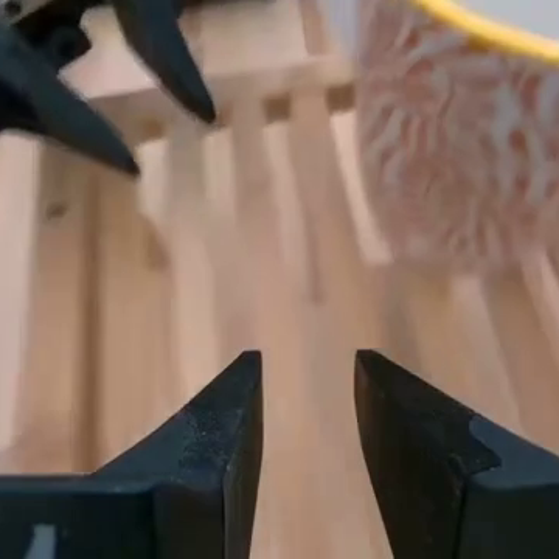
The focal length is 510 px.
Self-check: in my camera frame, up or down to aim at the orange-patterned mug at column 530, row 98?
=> Up.
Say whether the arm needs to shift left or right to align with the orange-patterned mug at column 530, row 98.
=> Right.
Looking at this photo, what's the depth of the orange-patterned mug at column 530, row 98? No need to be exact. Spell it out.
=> Eighty-five millimetres.
